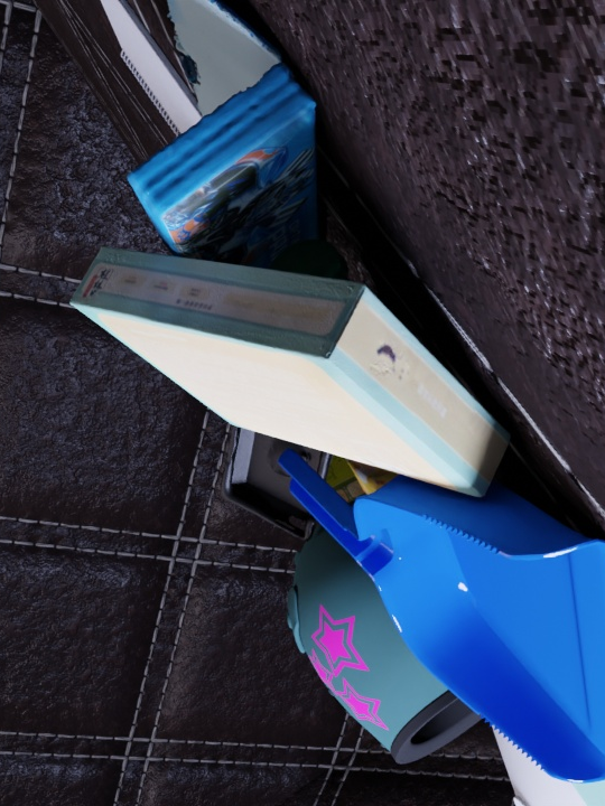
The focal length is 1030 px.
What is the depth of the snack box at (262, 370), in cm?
52.3
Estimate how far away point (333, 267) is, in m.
0.607
